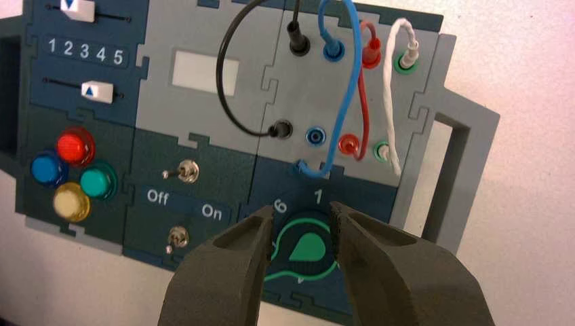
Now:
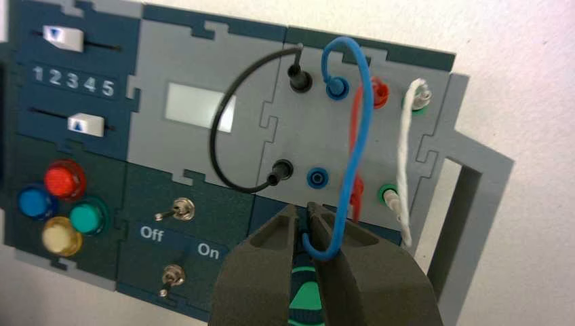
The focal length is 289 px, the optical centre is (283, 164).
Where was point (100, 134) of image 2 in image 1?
[109, 101]
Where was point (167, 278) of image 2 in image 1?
[172, 239]
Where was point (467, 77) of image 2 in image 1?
[455, 37]
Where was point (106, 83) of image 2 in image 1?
[117, 53]
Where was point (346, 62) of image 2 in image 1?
[341, 26]
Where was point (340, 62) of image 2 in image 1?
[336, 26]
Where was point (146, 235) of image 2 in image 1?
[152, 198]
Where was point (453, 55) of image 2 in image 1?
[441, 16]
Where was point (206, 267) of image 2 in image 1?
[209, 228]
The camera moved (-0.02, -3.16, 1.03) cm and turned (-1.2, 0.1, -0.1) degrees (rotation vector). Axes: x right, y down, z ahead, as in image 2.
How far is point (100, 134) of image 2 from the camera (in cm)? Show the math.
Match in image 1: (109, 101)
Lens distortion: small
Corrected for the turn = (109, 101) rotated by (1.2, -0.1, 0.1) degrees = (108, 94)
Parallax in y = 94 − 134 = -40 px
Pixels from centre = 94 − 164 = -70 px
Depth = (focal length × move down − pixels from centre × move ahead) ÷ parallax = (289 × (-3.16) − (-70) × 1.03) ÷ (-40) = (-913.24 − (-72.1)) ÷ (-40) = -841.14 ÷ (-40) = 21.0 cm
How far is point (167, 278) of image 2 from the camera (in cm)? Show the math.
Match in image 1: (172, 239)
Lens distortion: small
Corrected for the turn = (172, 239) rotated by (1.2, -0.1, 0.1) degrees = (172, 232)
Parallax in y = 232 − 278 = -46 px
Pixels from centre = 232 − 164 = 68 px
Depth = (focal length × move down − pixels from centre × move ahead) ÷ parallax = (289 × (-3.16) − 68 × 1.03) ÷ (-46) = (-913.24 − 70.04) ÷ (-46) = -983.28 ÷ (-46) = 21.4 cm
